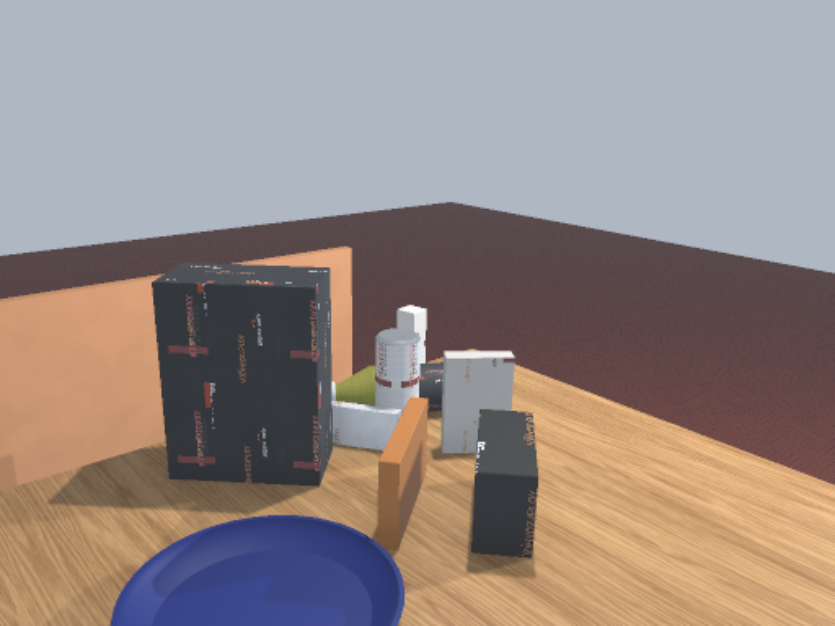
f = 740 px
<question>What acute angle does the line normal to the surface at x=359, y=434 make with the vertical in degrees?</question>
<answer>90</answer>
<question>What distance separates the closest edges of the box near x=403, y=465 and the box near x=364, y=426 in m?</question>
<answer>0.045</answer>
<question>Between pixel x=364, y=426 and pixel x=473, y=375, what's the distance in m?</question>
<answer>0.144</answer>
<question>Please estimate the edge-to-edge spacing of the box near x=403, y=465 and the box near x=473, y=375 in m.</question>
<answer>0.051</answer>
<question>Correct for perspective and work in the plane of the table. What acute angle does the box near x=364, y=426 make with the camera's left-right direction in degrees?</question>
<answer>15</answer>
